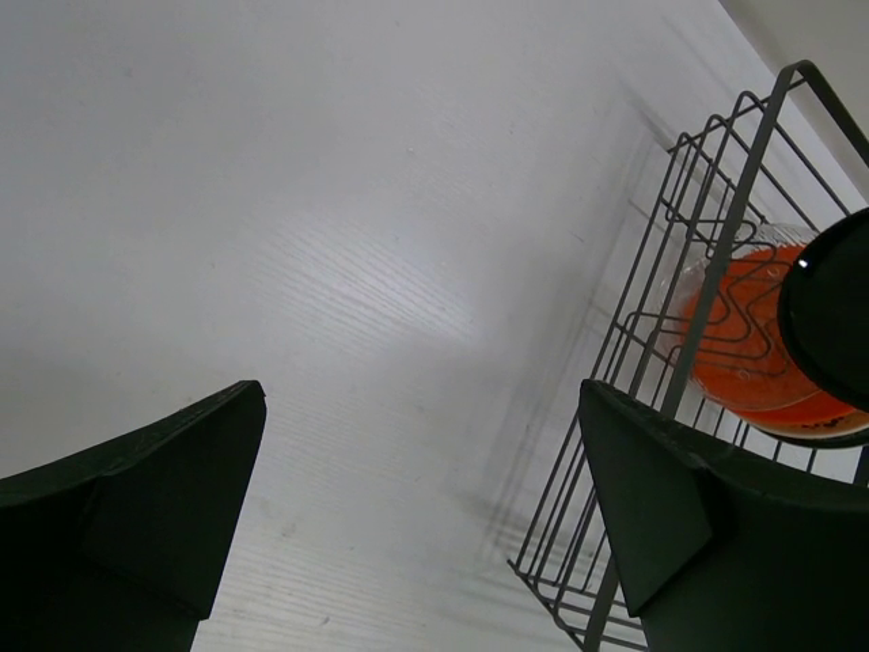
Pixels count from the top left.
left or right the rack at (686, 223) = right
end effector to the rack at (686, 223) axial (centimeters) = 27.3
